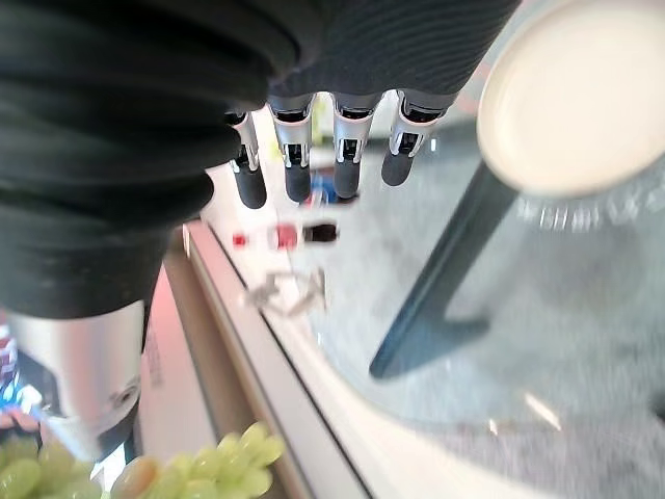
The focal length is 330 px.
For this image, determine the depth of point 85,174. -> 0.043 m
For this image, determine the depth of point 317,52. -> 0.070 m
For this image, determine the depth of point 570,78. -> 0.326 m
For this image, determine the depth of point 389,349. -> 0.640 m
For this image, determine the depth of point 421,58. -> 0.082 m
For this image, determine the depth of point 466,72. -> 0.090 m
